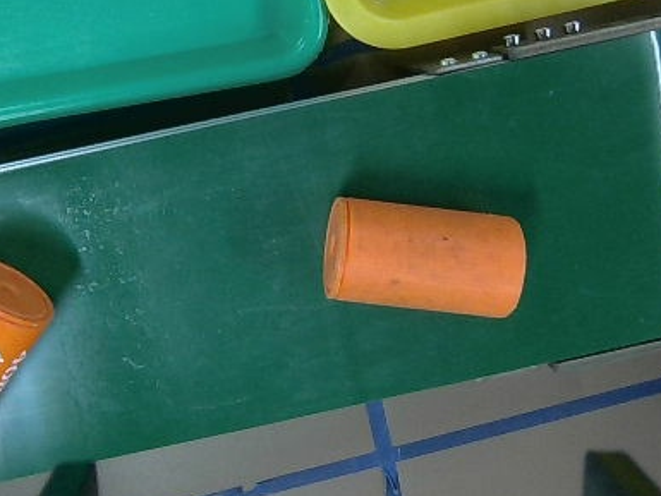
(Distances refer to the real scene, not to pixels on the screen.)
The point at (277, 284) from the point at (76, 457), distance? 5.2 in
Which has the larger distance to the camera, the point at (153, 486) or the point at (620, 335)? the point at (153, 486)
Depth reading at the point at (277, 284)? 14.9 in
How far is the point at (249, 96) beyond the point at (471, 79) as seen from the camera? 2.2 in
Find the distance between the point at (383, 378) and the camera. 15.7 in
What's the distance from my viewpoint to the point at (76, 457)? 15.5 in
